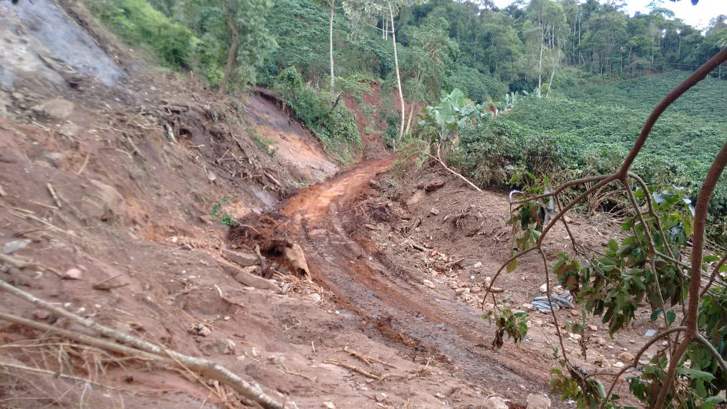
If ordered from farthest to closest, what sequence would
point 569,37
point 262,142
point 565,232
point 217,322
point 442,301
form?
point 569,37 > point 262,142 > point 565,232 > point 442,301 > point 217,322

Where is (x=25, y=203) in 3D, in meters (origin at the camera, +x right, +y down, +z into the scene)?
(-3.57, -0.02, 4.34)

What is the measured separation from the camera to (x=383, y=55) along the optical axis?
31375 millimetres

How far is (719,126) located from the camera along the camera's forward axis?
22.1 m

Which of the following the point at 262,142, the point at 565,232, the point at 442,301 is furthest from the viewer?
the point at 262,142

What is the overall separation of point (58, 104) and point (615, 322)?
828cm

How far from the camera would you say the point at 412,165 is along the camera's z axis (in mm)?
13781

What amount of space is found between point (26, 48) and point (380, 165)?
13.1m

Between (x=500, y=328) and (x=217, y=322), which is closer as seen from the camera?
(x=500, y=328)

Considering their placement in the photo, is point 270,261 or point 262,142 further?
point 262,142

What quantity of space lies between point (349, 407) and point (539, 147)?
28.7ft

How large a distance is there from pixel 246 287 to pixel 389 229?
5.10m

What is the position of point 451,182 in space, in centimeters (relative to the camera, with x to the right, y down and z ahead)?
(241, -61, 1120)

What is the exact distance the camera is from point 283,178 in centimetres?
1265

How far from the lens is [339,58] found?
84.9 feet

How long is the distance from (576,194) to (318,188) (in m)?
7.55

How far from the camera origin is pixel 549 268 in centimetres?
725

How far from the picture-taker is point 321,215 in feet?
34.8

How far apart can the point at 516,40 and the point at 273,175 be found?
45752 millimetres

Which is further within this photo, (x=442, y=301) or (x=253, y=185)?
(x=253, y=185)

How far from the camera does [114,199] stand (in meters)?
5.83

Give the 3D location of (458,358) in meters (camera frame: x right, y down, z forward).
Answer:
(1.11, 1.79, 4.78)

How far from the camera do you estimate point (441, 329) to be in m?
5.57
